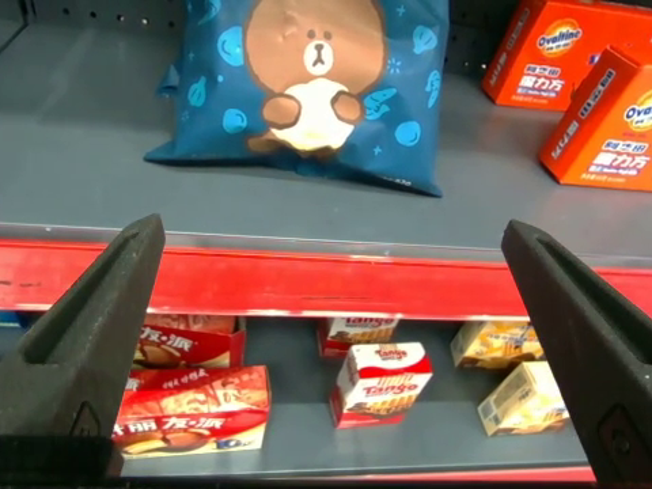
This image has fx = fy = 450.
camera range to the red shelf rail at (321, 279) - 10.9 inches.
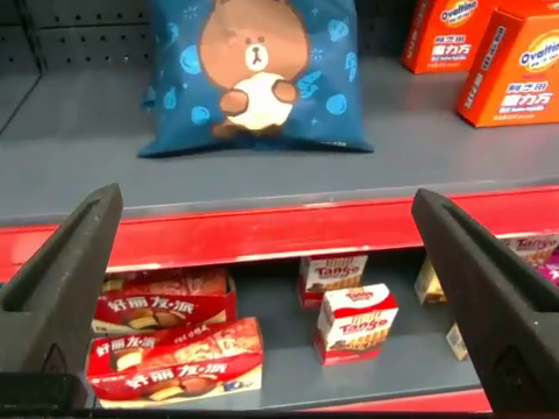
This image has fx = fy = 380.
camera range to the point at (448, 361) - 26.1 inches.
